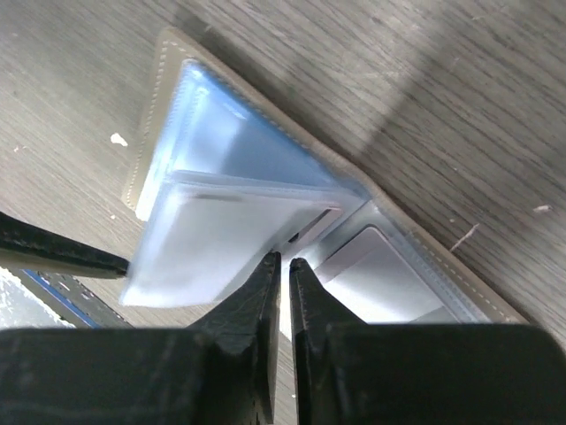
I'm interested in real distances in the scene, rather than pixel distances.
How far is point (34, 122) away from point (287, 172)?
0.528 feet

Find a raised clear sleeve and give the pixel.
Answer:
(204, 239)

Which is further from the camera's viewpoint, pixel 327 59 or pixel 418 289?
pixel 418 289

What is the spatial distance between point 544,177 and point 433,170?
0.03 m

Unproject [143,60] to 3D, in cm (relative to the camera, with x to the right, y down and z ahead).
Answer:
(-5.2, -5.6, 14.4)

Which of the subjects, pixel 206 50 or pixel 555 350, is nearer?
pixel 555 350

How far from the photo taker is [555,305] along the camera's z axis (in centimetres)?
11.6

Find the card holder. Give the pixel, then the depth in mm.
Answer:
[149, 116], 159 mm

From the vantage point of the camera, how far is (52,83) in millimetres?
181

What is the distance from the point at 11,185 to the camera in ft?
0.90

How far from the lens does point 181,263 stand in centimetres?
13.4

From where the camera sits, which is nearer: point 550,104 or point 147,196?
point 550,104

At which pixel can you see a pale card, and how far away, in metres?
(368, 266), 0.139 metres

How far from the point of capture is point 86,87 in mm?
170

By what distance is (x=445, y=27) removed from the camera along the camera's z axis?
9.0cm

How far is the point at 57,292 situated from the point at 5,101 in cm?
21.5

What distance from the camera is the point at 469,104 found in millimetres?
97

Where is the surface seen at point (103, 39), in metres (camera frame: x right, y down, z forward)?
(-0.069, -0.066, 0.148)

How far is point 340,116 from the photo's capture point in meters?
0.12

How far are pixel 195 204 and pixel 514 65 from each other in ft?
0.28
